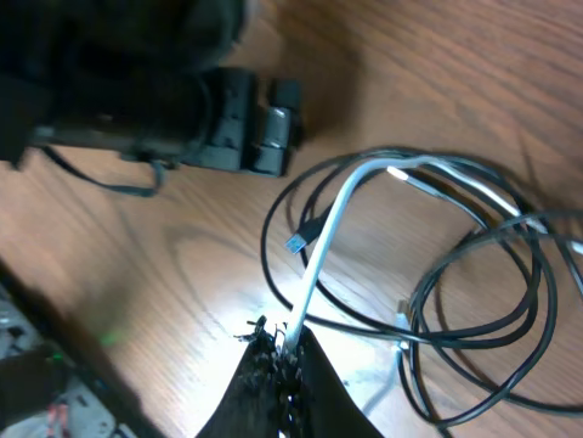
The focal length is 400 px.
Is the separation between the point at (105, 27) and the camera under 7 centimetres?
No
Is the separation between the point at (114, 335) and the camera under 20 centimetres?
No
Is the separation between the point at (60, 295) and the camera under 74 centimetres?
Yes
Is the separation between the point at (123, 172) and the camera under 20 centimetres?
No
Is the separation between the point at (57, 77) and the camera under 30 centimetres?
Yes
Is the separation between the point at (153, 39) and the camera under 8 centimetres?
No
